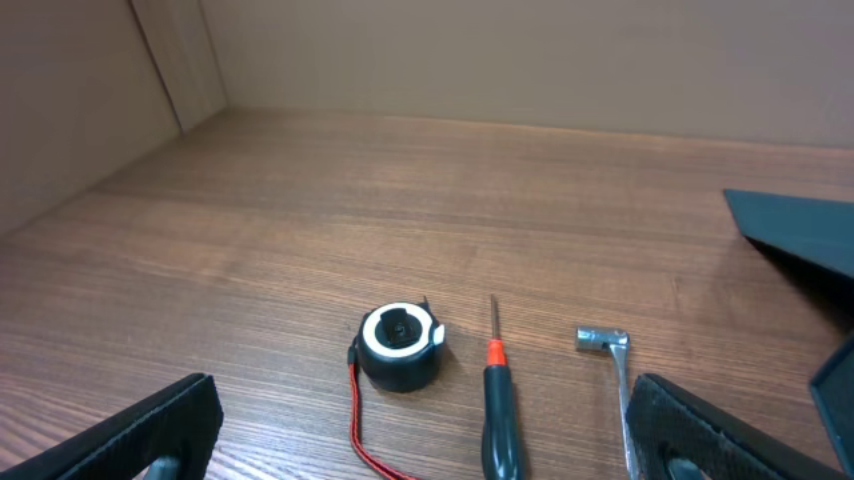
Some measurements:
Is the gripper going to be short of the screwdriver even after moving 14 cm in the direction it points? True or false?
false

With depth held fixed, what translation aligns the gripper with the screwdriver?
3.8 cm to the right and 12.5 cm down

Work out how far the gripper fingertips are from the round black tape reel.
17.9 cm

